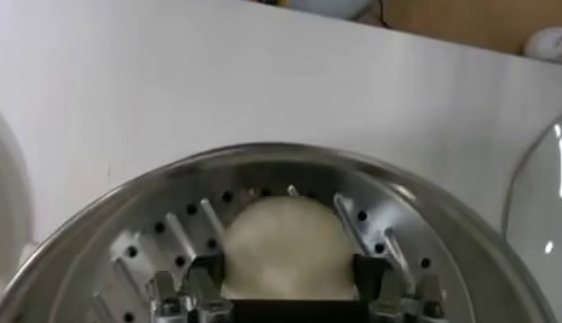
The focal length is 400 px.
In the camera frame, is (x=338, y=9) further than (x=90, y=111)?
Yes

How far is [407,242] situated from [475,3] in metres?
1.16

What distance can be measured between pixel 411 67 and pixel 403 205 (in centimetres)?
20.9

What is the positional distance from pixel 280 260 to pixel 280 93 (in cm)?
21.5

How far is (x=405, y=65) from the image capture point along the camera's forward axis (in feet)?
1.34

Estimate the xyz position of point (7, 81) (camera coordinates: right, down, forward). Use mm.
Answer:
(-257, -75, 364)

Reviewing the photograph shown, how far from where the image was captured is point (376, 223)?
26.0 cm

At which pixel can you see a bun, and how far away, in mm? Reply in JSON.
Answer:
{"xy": [281, 249], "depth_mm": 218}

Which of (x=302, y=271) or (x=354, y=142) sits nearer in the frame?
(x=302, y=271)

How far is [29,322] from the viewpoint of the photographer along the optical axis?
0.19 m

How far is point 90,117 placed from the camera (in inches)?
14.70

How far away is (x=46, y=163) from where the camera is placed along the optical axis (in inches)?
14.59

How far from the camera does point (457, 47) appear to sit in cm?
41.4

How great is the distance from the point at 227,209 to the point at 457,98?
0.29 m

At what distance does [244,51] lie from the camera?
388mm

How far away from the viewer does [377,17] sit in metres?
1.15

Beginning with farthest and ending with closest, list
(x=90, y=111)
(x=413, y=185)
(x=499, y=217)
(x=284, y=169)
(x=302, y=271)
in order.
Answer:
(x=499, y=217)
(x=90, y=111)
(x=284, y=169)
(x=302, y=271)
(x=413, y=185)

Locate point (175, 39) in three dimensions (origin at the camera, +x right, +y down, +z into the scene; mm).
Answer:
(-102, -117, 380)
